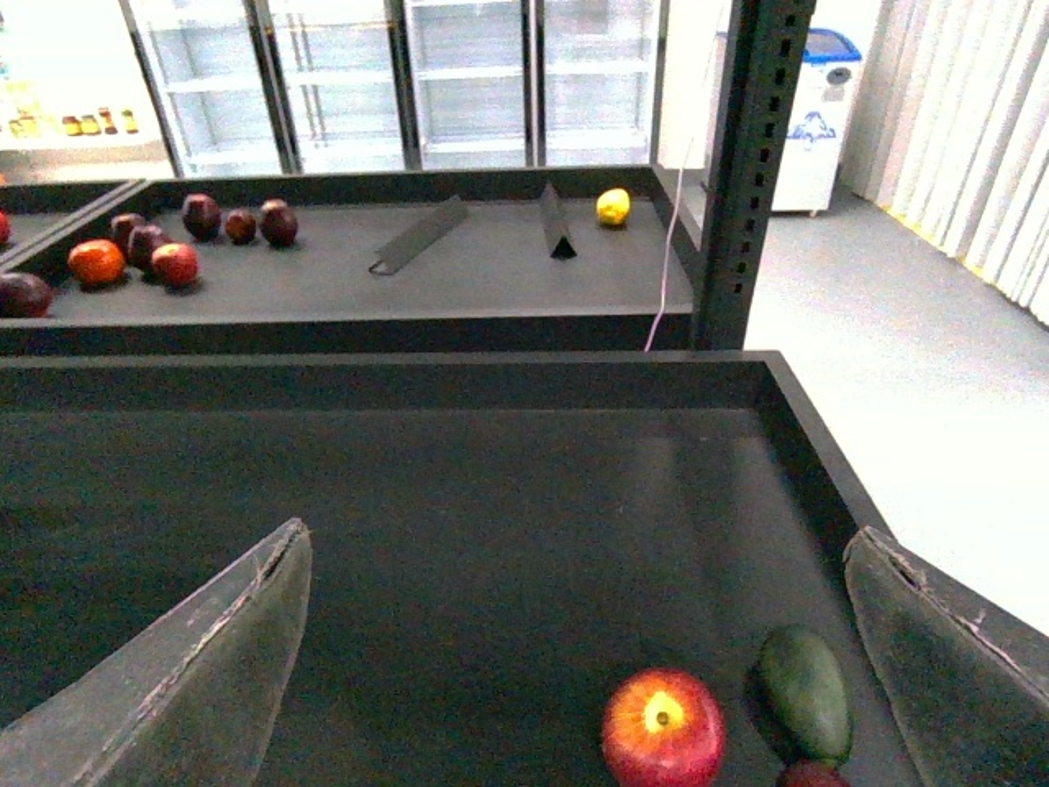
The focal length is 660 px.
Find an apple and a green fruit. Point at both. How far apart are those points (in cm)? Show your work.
Apple: at (664, 730), depth ≈ 41.3 cm
Green fruit: at (803, 687), depth ≈ 45.6 cm
Gap in the image plane ≈ 10.8 cm
Depth gap = 45.6 - 41.3 = 4.3 cm
Total distance = sqrt(gap in the image plane^2 + depth gap^2) = sqrt(10.8^2 + 4.3^2) = 11.6 cm
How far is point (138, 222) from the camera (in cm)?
129.9
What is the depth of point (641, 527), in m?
0.659
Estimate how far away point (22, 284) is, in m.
1.069
